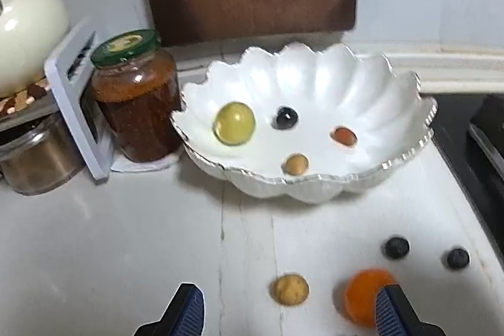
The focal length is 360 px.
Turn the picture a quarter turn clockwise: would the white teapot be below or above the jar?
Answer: above
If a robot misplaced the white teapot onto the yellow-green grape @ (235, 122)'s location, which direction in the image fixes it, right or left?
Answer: left
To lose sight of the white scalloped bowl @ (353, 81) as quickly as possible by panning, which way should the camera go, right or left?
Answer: left
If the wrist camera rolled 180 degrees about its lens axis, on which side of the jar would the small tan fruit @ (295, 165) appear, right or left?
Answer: left
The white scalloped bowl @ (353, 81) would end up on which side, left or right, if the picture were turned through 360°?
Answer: right
